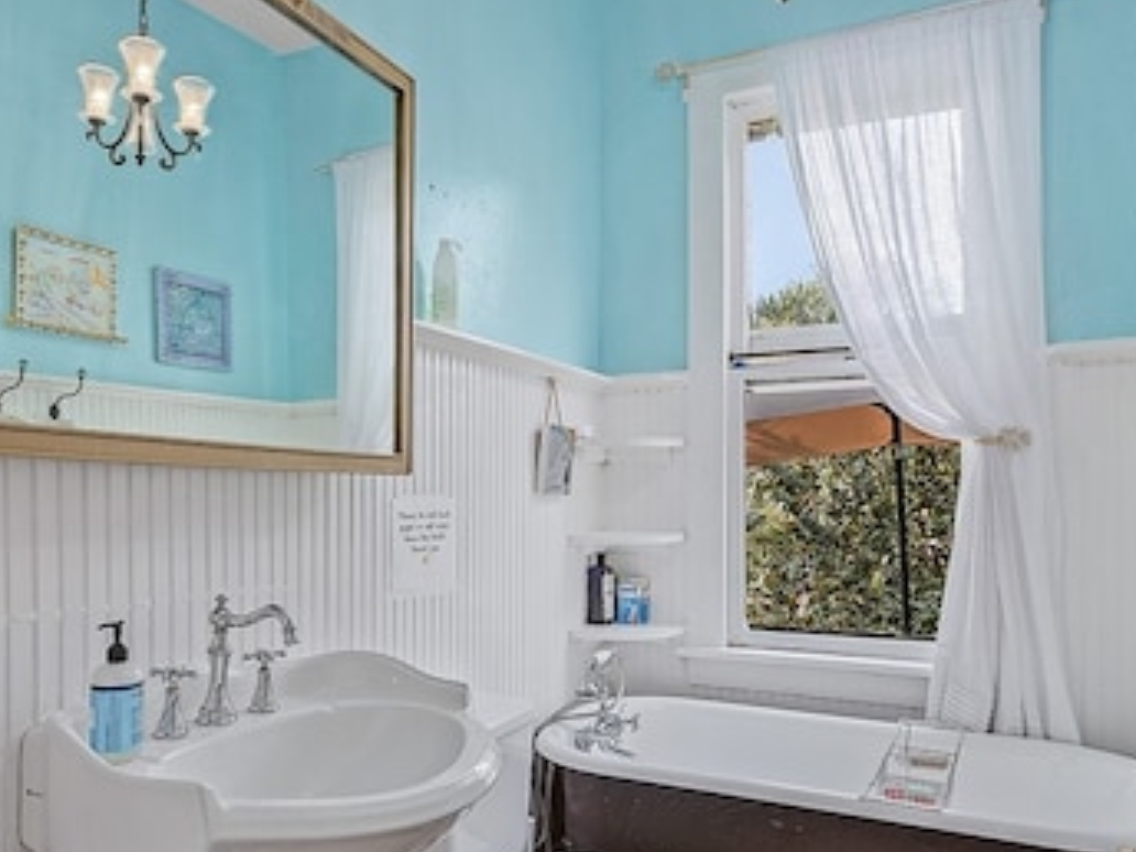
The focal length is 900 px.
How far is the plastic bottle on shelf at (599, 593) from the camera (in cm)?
315.8
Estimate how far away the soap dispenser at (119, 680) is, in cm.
129.7
